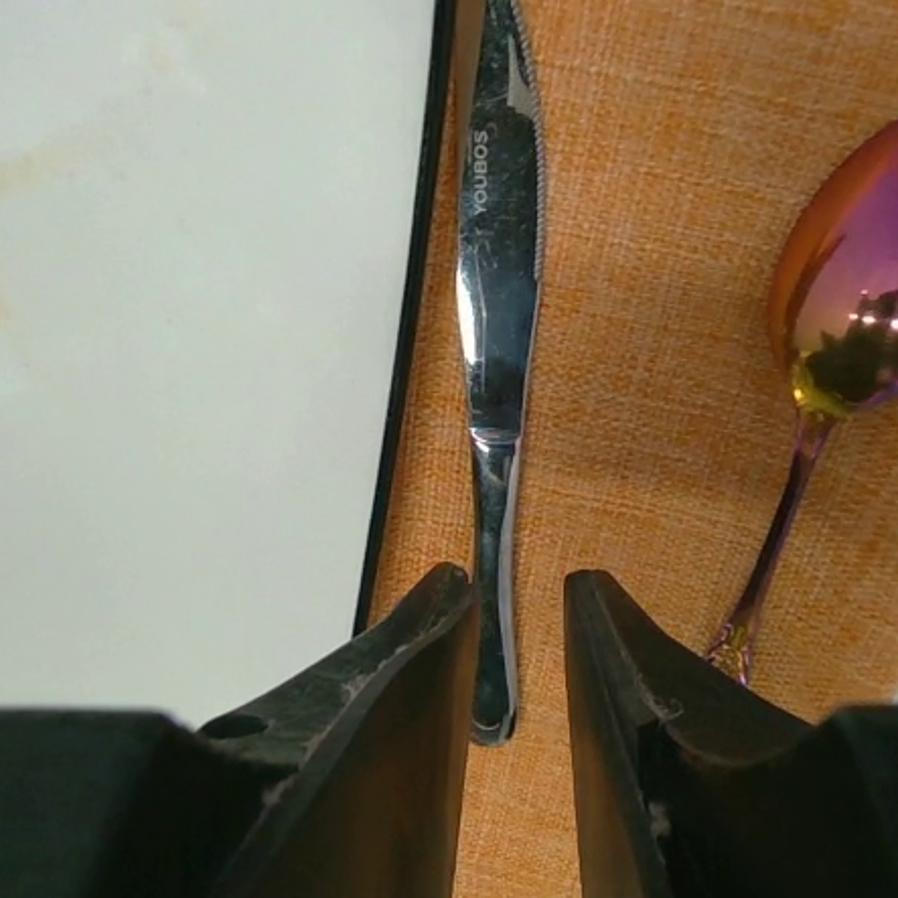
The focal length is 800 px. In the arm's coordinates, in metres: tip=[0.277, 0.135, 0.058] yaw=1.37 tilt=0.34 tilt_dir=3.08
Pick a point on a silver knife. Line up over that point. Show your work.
Silver knife: at (499, 116)
Spot straight below the gripper: (529, 476)
Gap right in the image ≈ -0.005 m
Gap up in the image ≈ 0.075 m
Image right, in the arm's axes = (cos(yaw), sin(yaw)) = (cos(1.37), sin(1.37)) = (0.199, 0.980)
Image up, in the arm's axes = (-sin(yaw), cos(yaw)) = (-0.980, 0.199)
Move = gap right × image right + gap up × image up = -0.005 × (0.199, 0.980) + 0.075 × (-0.980, 0.199) = (-0.074, 0.010) m
Goal = tip + move = (0.277, 0.135) + (-0.074, 0.010) = (0.203, 0.145) m
Distance to move = √((-0.074)² + 0.010²) = 0.075 m
Lined up before moving (within 0.02 m)? 0.075 ≥ 0.02, so no
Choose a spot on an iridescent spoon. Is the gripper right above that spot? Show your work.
Iridescent spoon: at (886, 258)
Spot straight below the gripper: (529, 476)
Gap right in the image ≈ 0.063 m
Gap up in the image ≈ 0.055 m
Image right, in the arm's axes = (cos(yaw), sin(yaw)) = (cos(1.37), sin(1.37)) = (0.199, 0.980)
Image up, in the arm's axes = (-sin(yaw), cos(yaw)) = (-0.980, 0.199)
Move = gap right × image right + gap up × image up = 0.063 × (0.199, 0.980) + 0.055 × (-0.980, 0.199) = (-0.041, 0.073) m
Goal = tip + move = (0.277, 0.135) + (-0.041, 0.073) = (0.236, 0.208) m
Distance to move = √((-0.041)² + 0.073²) = 0.084 m
Lined up (within 0.02 m)? 0.084 ≥ 0.02, so no
